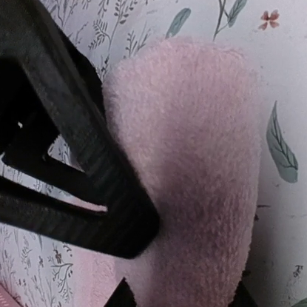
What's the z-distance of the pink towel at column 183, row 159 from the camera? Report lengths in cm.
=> 6.8 cm.
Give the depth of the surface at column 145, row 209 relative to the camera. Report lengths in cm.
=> 6.7 cm.
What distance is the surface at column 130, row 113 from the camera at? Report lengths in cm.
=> 7.2 cm.
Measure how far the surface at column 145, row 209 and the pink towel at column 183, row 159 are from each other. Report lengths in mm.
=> 17 mm.
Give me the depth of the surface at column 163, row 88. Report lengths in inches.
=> 2.8 in.
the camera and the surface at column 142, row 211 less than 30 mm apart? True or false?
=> False.
